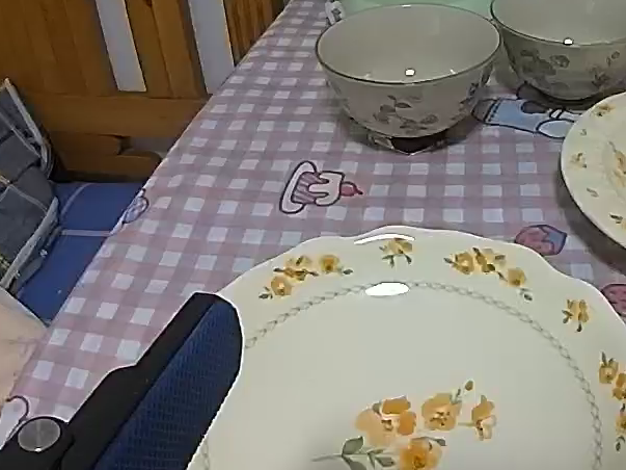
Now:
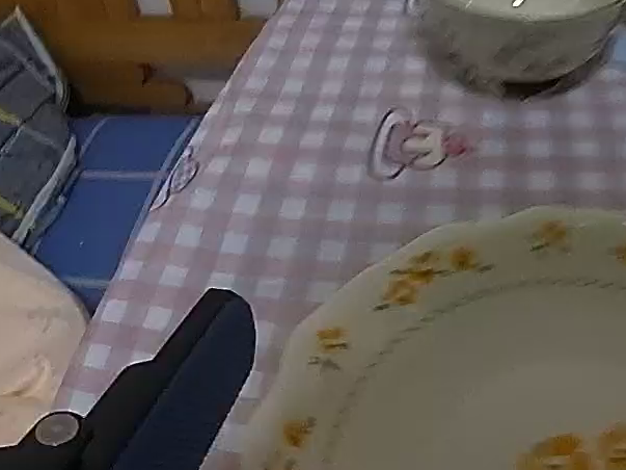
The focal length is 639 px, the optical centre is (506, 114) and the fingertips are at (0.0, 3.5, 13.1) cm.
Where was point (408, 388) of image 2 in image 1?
[280, 358]
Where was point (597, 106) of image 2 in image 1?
[472, 157]
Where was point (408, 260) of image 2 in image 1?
[286, 262]
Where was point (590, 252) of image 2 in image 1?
[429, 260]
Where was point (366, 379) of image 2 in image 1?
[248, 349]
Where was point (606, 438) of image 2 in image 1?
[430, 403]
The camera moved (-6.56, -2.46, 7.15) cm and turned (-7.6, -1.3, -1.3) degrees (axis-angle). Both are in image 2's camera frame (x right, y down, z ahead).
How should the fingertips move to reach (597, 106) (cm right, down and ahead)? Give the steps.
Match in image 1: (472, 157)
Lens distortion: small
Corrected for the turn = (472, 157) rotated by (7.6, 1.3, 1.3) degrees = (487, 72)
Parallax in x = 487 − 597 = -110 px
Pixels from centre = 487 − 506 = -19 px
Depth = (focal length × move right − pixels from centre × move ahead) ÷ parallax = (639 × (-6.56) − (-19) × 7.15) ÷ (-110) = (-4191.84 − (-135.85)) ÷ (-110) = -4055.99 ÷ (-110) = 36.9 cm
Right of the camera = (x − centre x) × depth ÷ focal length = (597 − 506) × 36.9 ÷ 639 = 5.3 cm
Down from the camera = (y − centre y) × depth ÷ focal length = (106 − 114) × 36.9 ÷ 639 = -0.5 cm
Offset = (right, down, depth) − fingertips = (5.3, -0.5, 36.9) − (0.0, 3.5, 13.1) = (5.3, -4.0, 23.8) cm
Is that point where the fingertips would close? no
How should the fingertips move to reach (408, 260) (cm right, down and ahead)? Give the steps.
Match in image 1: (286, 262)
Lens distortion: too large to triangulate
Depth by eye ≈ 23.3 cm
Right of the camera = (x − centre x) × depth ÷ focal length = (408 − 506) × 23.3 ÷ 639 = -3.6 cm
Down from the camera = (y − centre y) × depth ÷ focal length = (260 − 114) × 23.3 ÷ 639 = 5.3 cm
Offset = (right, down, depth) − fingertips = (-3.6, 5.3, 23.3) − (0.0, 3.5, 13.1) = (-3.6, 1.8, 10.2) cm
Is that point where the fingertips would close? no
